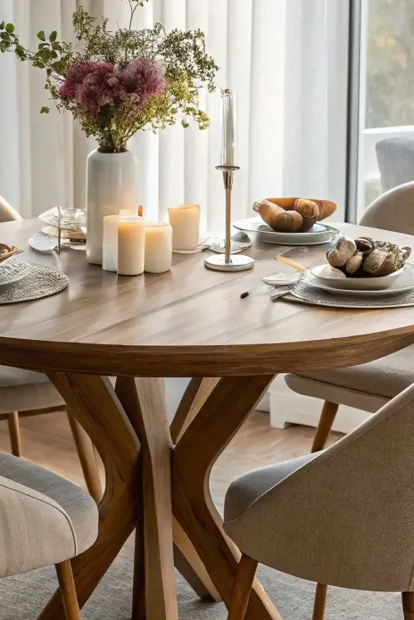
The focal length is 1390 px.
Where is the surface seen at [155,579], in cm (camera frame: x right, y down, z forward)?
(-10, 51, 268)

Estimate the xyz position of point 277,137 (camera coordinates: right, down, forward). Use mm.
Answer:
(220, -541, 4370)

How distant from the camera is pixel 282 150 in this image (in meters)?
4.37

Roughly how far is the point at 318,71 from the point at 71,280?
1.79 m

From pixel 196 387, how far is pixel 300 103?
65.3 inches

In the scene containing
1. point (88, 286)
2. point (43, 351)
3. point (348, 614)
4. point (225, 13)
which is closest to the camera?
point (43, 351)

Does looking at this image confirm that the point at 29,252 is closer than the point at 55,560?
No

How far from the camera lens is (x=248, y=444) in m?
4.26

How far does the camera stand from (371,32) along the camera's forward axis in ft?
14.0

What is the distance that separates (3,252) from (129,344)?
580mm

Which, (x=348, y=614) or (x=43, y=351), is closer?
(x=43, y=351)

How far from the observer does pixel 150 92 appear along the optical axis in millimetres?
2659

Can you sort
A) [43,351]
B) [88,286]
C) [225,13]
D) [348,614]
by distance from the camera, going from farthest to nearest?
[225,13] → [348,614] → [88,286] → [43,351]

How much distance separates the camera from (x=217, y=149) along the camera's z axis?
448 centimetres

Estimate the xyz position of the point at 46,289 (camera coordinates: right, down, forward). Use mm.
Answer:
(-298, -38, 2589)

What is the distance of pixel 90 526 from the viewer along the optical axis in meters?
2.42

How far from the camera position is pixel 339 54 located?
4284mm

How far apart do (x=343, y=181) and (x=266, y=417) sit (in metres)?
0.81

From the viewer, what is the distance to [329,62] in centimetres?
430

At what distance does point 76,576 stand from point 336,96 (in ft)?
6.58

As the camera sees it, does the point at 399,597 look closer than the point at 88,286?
No

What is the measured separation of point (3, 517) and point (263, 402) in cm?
237

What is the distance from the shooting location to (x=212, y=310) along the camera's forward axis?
246 centimetres
